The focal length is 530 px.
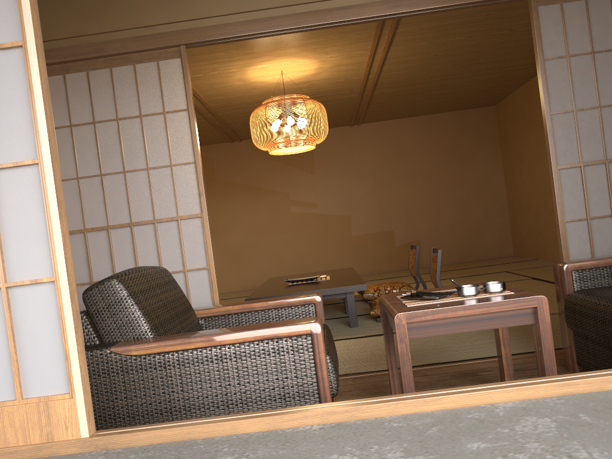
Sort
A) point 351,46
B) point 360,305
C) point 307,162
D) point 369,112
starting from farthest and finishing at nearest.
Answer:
1. point 307,162
2. point 369,112
3. point 360,305
4. point 351,46

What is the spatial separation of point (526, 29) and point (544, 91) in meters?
2.72

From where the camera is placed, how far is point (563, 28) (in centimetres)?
287

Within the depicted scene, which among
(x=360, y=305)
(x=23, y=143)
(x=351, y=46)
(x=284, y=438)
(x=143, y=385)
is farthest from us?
(x=360, y=305)

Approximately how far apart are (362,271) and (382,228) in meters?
0.78

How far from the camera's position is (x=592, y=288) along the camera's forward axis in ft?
7.90

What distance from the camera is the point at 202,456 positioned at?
115cm

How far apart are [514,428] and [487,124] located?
330 inches

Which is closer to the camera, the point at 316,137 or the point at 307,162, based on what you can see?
the point at 316,137

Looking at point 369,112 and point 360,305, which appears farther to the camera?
point 369,112

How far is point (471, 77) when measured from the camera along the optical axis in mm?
6678

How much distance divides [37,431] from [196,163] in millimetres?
1872

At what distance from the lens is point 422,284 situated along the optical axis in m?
5.52

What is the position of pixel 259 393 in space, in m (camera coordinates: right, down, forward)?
(-0.15, 0.51, 1.76)

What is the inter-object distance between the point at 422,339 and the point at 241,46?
2.89 meters

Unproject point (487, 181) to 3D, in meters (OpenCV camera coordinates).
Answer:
(2.99, -0.97, 8.74)

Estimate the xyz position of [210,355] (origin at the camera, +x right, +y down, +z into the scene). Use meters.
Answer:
(-0.32, 0.39, 1.77)

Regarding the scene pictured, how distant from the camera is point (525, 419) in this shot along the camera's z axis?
43.9 inches

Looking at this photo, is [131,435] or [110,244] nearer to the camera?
[131,435]

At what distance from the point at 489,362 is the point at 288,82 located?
4022 millimetres

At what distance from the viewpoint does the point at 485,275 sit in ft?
21.9

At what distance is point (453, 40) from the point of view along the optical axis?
5163 millimetres

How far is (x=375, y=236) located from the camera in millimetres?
8815
